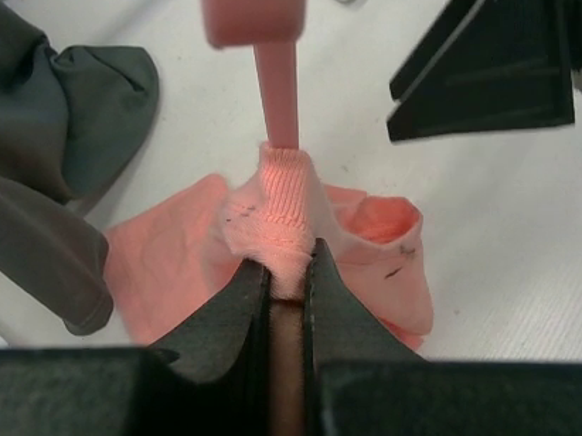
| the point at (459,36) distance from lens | 8.9 inches |
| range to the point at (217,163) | 20.8 inches |
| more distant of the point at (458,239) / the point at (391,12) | the point at (391,12) |
